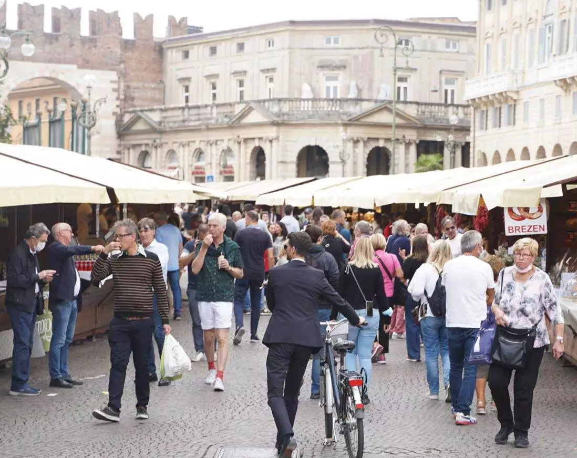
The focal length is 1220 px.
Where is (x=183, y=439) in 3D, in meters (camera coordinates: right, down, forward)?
(-0.83, 1.66, 9.63)

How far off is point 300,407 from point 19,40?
2642 inches

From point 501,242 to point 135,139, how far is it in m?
61.7

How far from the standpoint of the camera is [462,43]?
75734 mm

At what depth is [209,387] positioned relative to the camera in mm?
12131

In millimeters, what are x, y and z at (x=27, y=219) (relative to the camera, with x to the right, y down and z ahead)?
(-3795, -134, 17775)

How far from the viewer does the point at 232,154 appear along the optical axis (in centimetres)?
7369

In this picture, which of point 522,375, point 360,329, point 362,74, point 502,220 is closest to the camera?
point 522,375

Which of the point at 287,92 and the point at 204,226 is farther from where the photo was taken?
the point at 287,92

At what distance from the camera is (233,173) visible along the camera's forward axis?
73494 mm

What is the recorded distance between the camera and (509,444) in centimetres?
952

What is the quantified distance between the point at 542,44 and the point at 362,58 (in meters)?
20.4

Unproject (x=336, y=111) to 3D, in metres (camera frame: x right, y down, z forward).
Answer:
(2.77, -6.76, 70.48)

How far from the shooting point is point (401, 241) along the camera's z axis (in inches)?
680

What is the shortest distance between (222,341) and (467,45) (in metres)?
66.0

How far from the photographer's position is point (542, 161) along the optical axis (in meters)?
19.6

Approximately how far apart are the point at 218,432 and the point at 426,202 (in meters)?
12.0

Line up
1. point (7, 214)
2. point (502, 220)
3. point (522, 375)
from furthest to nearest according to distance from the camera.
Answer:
1. point (502, 220)
2. point (7, 214)
3. point (522, 375)

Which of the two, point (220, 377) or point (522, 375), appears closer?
point (522, 375)

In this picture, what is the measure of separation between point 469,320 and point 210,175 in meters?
64.3

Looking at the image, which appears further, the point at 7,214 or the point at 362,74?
the point at 362,74

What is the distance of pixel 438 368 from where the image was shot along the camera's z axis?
1132 cm

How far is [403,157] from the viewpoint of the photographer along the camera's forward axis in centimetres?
7068
